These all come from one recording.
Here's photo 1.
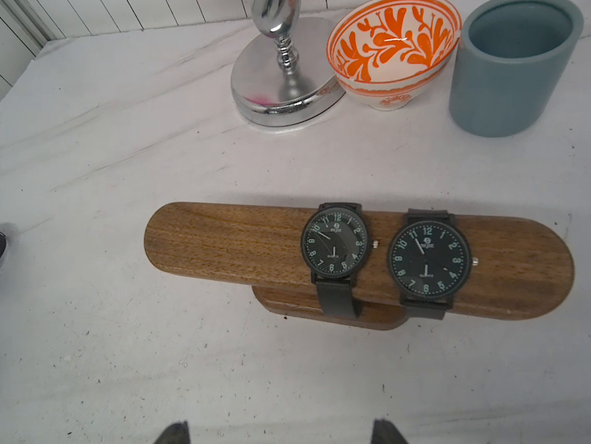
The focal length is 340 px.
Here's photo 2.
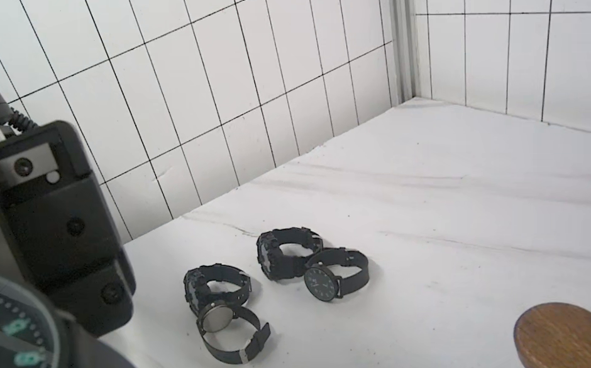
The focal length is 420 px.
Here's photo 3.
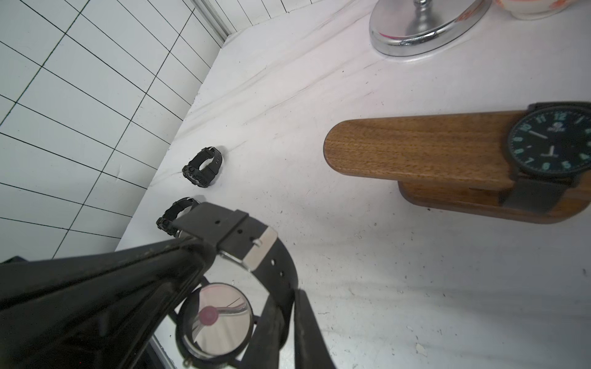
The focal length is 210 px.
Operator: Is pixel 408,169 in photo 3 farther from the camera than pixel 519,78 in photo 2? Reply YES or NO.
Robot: NO
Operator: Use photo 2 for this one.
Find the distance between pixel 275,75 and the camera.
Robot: 31.0 inches
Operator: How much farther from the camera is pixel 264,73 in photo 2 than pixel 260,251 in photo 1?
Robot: 22.1 inches
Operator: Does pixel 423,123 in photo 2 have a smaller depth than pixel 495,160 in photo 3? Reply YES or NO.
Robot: NO
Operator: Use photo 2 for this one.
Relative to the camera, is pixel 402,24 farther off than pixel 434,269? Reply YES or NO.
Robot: YES
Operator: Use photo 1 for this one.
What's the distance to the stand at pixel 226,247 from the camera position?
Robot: 8.7 inches
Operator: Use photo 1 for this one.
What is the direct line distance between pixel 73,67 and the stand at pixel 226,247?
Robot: 22.4 inches
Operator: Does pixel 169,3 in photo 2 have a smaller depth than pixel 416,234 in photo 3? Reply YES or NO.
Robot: NO
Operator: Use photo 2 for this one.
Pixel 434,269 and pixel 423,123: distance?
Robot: 14.1 inches
